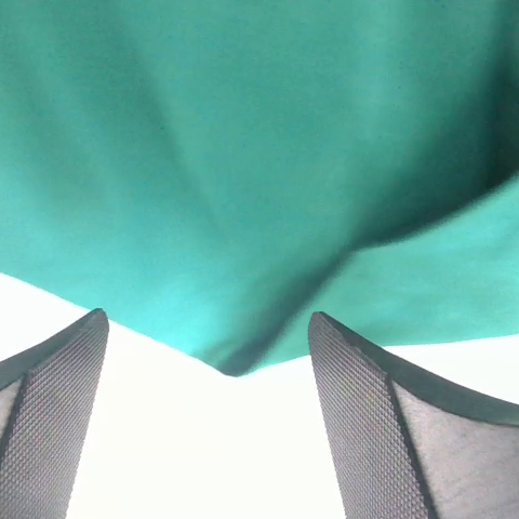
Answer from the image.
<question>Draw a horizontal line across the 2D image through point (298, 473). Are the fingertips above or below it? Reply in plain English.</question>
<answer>The fingertips appear above point (298, 473) in the 2D image.</answer>
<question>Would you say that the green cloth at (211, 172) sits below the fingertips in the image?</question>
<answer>No.</answer>
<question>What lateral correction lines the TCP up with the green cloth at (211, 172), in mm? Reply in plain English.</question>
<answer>Centering the tool tip on the green cloth calls for a sideways translation of 1 mm right.</answer>
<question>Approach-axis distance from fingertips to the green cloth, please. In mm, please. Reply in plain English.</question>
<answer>In the pointing direction, the distance still to close between the jaws and the green cloth is 63 mm.</answer>
